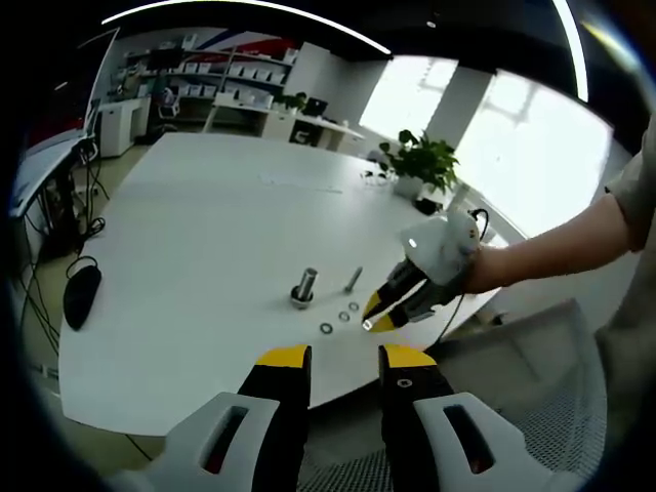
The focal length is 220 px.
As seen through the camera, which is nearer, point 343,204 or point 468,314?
point 468,314

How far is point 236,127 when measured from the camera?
12.579ft

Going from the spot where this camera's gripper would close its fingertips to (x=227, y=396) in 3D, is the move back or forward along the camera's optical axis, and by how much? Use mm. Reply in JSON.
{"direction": "back", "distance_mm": 67}

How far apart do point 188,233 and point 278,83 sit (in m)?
5.445

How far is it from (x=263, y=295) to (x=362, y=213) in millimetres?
452

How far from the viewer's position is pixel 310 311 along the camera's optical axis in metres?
0.330

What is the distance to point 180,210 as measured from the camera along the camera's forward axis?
1.237 ft

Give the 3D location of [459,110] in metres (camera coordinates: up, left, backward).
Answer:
(2.072, -1.752, -2.365)

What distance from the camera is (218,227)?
15.37 inches

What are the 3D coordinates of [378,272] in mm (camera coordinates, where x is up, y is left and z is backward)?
(-49, -83, -477)

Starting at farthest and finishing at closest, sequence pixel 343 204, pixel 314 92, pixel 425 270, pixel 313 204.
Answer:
pixel 314 92, pixel 343 204, pixel 313 204, pixel 425 270

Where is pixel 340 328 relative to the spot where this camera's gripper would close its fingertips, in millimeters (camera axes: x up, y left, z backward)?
(-72, -2, -200)

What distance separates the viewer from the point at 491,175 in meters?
2.239

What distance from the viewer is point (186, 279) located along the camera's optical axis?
27.3 cm

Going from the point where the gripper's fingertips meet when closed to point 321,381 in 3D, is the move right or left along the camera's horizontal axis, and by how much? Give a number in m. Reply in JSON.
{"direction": "left", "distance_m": 0.023}

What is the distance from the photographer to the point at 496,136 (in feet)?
6.761

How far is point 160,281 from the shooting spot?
0.246m

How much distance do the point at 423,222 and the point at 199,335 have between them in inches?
11.93

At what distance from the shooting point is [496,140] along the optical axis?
2073mm

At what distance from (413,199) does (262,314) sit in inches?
39.10

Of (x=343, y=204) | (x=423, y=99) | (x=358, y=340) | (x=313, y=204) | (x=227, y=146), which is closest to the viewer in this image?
(x=358, y=340)

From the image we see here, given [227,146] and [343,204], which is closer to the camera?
[343,204]

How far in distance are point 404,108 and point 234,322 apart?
14.085 feet

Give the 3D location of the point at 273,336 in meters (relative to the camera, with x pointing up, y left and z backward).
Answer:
(-0.118, 0.093, -0.271)

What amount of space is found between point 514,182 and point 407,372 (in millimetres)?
3028

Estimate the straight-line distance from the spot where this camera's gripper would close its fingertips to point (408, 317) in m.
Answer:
0.164

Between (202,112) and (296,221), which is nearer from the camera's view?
(296,221)
